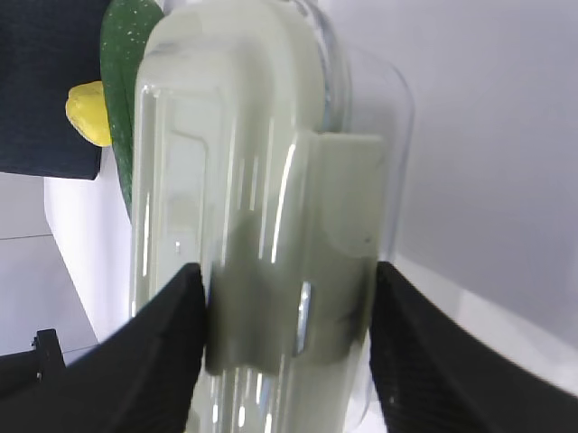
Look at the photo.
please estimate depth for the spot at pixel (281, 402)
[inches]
4.1 inches

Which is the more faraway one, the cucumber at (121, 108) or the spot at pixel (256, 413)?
The cucumber at (121, 108)

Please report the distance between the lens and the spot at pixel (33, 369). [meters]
0.626 meters

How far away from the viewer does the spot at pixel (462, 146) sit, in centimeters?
12.1 centimeters

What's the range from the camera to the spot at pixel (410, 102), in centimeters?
13.4 centimeters

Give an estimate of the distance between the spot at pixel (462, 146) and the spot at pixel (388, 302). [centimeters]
4.9 centimeters

